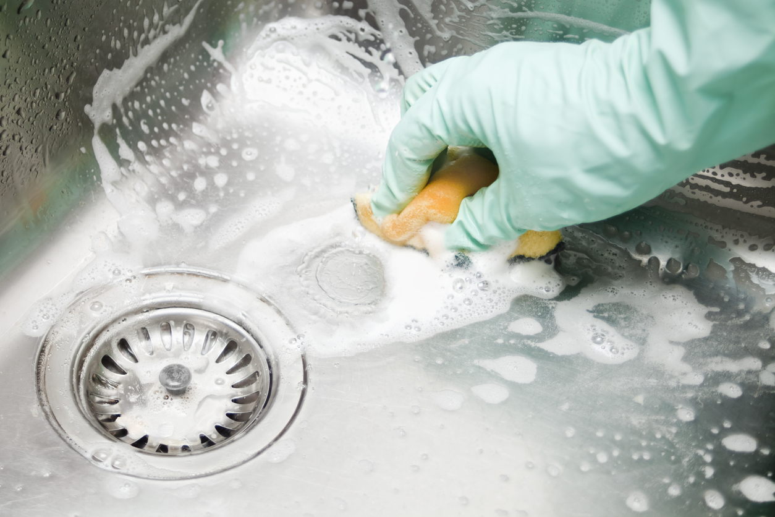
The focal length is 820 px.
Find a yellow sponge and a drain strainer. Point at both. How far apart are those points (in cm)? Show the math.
Yellow sponge: pixel (447, 205), depth ≈ 36.2 cm
Drain strainer: pixel (170, 373), depth ≈ 33.7 cm
Difference across the image ≈ 13.6 cm
Depth difference = 36.2 − 33.7 = 2.5 cm
Distance = √(difference across the image² + depth difference²) = √(13.6² + 2.5²) = 13.8 cm
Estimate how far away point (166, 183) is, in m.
0.397
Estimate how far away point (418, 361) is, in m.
0.351
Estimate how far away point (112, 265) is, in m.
0.368
